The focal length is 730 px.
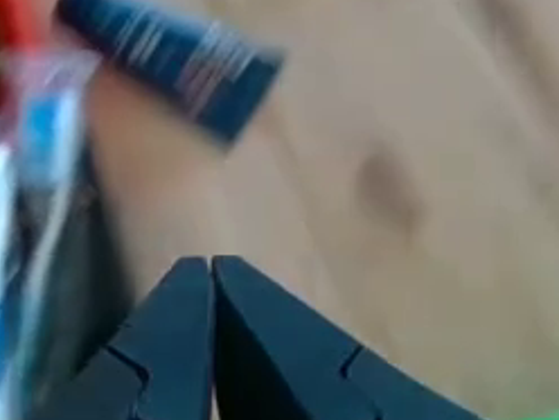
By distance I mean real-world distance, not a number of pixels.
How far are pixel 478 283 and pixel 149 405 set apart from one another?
0.234 metres

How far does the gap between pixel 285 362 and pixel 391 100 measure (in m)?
0.245

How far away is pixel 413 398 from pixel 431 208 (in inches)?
9.01

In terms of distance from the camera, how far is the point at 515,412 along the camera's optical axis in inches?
10.59

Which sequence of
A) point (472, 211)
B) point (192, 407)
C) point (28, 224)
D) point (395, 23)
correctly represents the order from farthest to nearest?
1. point (395, 23)
2. point (472, 211)
3. point (28, 224)
4. point (192, 407)

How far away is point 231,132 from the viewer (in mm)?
312

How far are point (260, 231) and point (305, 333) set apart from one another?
0.221m

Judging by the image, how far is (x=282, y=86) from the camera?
317 mm

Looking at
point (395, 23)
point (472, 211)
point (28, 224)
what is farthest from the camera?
point (395, 23)

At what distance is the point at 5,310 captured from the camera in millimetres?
253

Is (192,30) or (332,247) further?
(192,30)

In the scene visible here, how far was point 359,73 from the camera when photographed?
1.028 ft

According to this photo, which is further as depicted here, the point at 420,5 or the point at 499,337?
the point at 420,5

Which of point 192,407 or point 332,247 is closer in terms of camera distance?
point 192,407

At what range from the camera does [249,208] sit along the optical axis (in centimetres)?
30.5

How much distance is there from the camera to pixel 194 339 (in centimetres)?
7.7

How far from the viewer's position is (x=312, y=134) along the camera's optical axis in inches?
12.17

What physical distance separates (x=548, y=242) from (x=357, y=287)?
0.226 ft

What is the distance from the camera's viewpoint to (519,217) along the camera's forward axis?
0.939 feet

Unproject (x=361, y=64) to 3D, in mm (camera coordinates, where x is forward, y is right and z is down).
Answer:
(314, 33, -62)

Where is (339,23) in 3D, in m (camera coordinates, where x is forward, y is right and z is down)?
(0.321, 0.025, -0.081)

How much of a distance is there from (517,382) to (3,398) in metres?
0.179

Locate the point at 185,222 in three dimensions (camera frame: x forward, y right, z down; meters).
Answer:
(0.308, -0.040, 0.005)
